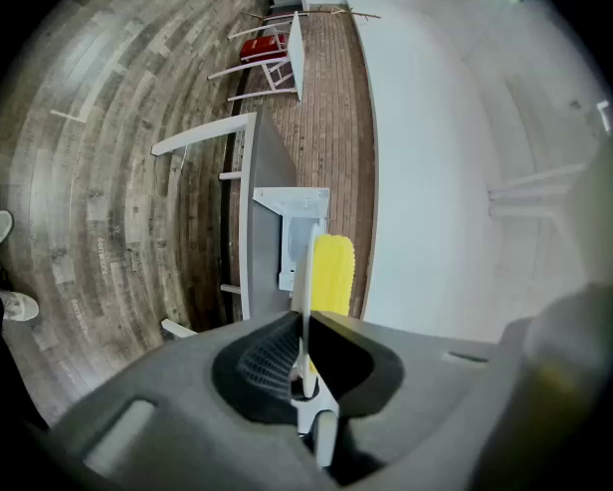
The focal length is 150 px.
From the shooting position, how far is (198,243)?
107.8 centimetres

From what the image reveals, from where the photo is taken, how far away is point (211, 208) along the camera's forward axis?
118.8 cm

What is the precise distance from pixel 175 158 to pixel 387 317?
210.4cm

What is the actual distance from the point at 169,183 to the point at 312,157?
1133 millimetres

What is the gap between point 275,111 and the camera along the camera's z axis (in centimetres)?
116.6

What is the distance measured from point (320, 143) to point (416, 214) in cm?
101.9

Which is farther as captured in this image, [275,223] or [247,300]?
[275,223]

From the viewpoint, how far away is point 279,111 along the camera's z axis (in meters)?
1.163

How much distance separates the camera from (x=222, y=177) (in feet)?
4.053

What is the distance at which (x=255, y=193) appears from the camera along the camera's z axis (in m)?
0.452

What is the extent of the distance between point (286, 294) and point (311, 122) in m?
1.518

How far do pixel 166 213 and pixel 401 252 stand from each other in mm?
1750

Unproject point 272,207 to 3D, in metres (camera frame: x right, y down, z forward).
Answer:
(-0.141, -0.156, 0.597)

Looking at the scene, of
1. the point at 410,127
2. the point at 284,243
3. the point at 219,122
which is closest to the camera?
the point at 219,122

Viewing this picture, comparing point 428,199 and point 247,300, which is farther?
point 428,199

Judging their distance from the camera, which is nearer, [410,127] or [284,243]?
[284,243]

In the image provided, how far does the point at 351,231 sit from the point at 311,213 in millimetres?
638

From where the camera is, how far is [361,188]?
1.201m

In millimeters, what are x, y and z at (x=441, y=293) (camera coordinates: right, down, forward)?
(1281, 462, 1119)

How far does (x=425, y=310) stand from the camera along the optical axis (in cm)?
115.9

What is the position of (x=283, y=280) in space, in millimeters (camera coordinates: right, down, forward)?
(-132, 198, 832)

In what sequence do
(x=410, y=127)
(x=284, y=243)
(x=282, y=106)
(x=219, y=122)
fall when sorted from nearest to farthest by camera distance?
(x=219, y=122) → (x=284, y=243) → (x=410, y=127) → (x=282, y=106)

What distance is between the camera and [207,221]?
1.159 m
